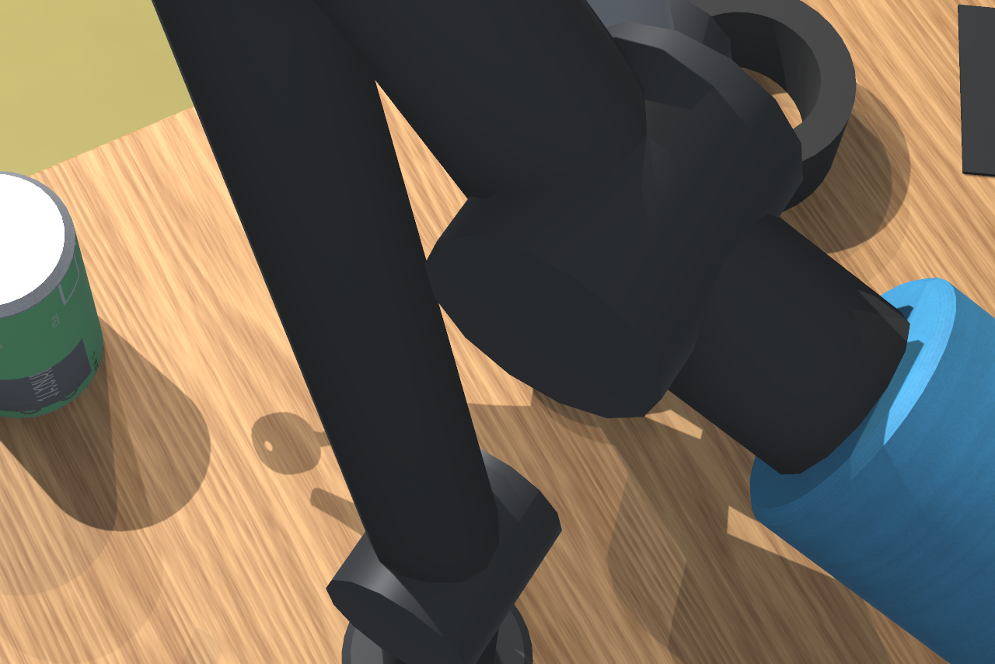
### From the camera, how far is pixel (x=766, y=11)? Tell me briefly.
41.3 inches from the camera.

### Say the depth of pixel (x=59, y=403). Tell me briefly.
Close to 38.4 inches.

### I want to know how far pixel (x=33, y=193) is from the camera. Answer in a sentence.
I'd say 35.8 inches.

